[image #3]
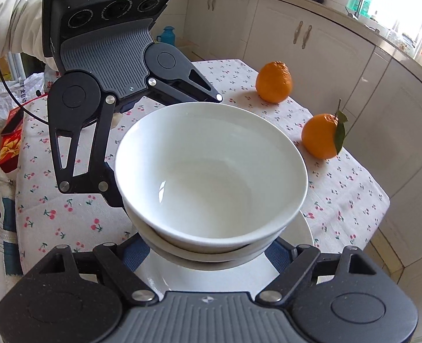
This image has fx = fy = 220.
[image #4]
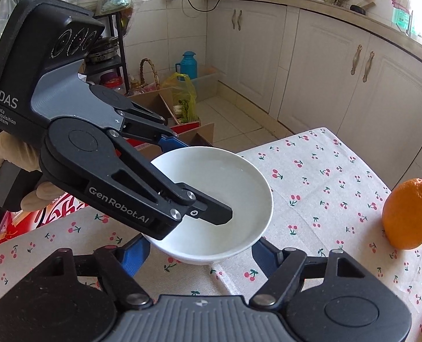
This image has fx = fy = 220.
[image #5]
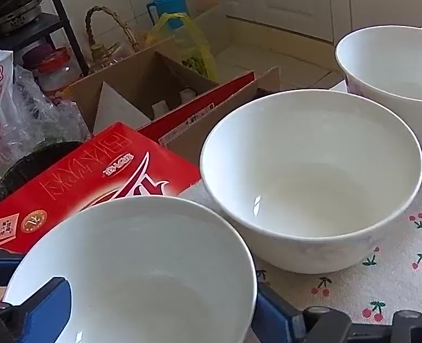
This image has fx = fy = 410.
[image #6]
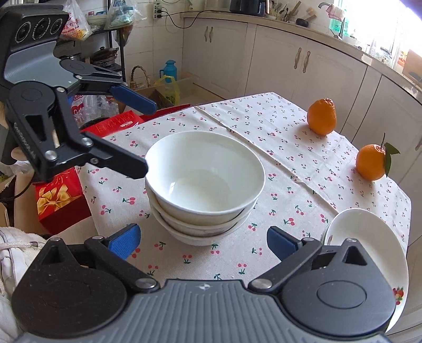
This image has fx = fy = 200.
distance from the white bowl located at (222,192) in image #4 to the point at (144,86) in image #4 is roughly 111.3 cm
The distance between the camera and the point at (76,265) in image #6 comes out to 5.9 cm.
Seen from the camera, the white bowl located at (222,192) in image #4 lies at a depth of 18.8 cm.
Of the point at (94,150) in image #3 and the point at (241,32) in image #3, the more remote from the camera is the point at (241,32) in image #3.
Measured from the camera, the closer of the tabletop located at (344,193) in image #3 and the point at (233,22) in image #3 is the tabletop located at (344,193) in image #3.
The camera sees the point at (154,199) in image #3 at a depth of 12.9 cm.
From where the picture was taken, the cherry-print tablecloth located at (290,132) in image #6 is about 41.4 cm away.
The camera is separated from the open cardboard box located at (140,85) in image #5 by 101.3 cm.
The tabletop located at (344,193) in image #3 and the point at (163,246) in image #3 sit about 34.2 cm from each other.
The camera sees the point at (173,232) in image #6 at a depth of 17.3 cm.
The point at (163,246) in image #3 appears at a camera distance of 9.0 cm.
